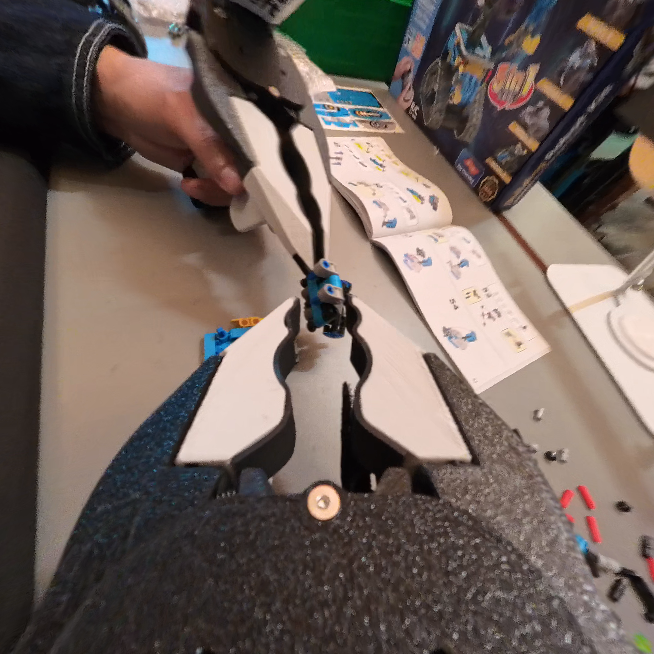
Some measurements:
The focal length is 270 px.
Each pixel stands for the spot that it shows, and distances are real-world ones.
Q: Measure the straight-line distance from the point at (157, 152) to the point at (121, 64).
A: 5.2 cm
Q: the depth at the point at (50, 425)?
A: 15.4 cm
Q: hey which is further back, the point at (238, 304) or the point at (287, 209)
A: the point at (238, 304)
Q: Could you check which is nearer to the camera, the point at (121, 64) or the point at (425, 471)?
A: the point at (425, 471)
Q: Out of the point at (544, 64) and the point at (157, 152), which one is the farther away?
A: the point at (544, 64)
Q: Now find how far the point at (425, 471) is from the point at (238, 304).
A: 19.3 cm
